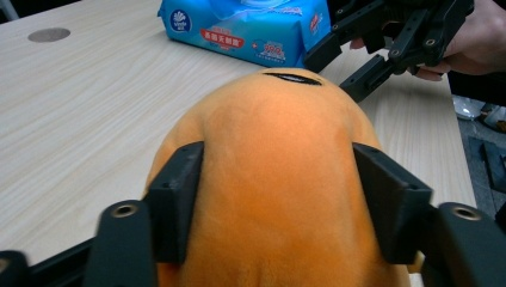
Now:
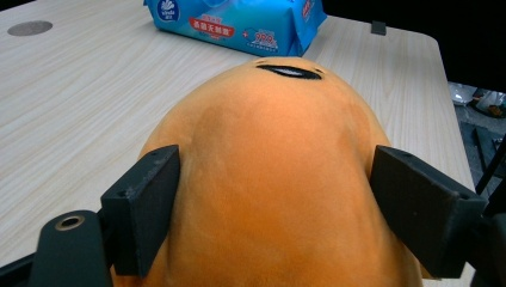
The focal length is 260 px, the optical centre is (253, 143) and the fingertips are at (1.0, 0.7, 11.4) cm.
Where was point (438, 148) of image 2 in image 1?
[441, 163]
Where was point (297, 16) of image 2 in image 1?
[305, 29]
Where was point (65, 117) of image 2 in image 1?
[79, 122]
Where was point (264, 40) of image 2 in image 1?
[272, 51]
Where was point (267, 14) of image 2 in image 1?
[276, 27]
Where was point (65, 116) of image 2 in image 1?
[79, 120]
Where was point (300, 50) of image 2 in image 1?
[306, 62]
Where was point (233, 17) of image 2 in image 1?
[242, 29]
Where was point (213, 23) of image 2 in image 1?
[223, 34]
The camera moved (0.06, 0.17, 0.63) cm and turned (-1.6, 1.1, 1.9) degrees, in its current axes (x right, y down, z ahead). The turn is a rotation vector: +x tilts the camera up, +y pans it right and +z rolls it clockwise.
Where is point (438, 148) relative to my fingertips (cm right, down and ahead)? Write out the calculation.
Same point in image 1: (441, 163)
Lens distortion: small
Without the rotation = (441, 163) rotated by (1.6, -1.1, -1.9) degrees = (434, 149)
Parallax in x = 434 − 438 = -4 px, too small to triangulate
Estimated depth ≈ 22.0 cm
Right of the camera ≈ 15.9 cm
Down from the camera ≈ 0.4 cm
From the fingertips = (right, down, depth) − fingertips = (15.9, 0.4, 22.0) − (1.0, 0.7, 11.4) = (14.9, -0.3, 10.6) cm
If I closed now, would that point be between the fingertips? no
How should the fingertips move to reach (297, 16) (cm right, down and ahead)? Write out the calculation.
Same point in image 1: (305, 29)
Lens distortion: small
Without the rotation = (305, 29) rotated by (1.6, -1.1, -1.9) degrees = (297, 19)
Parallax in y = 19 − 16 = 3 px, too small to triangulate
Estimated depth ≈ 28.1 cm
Right of the camera ≈ 4.9 cm
Down from the camera ≈ -13.9 cm
From the fingertips = (right, down, depth) − fingertips = (4.9, -13.9, 28.1) − (1.0, 0.7, 11.4) = (3.9, -14.6, 16.7) cm
If I closed now, would that point be between the fingertips? no
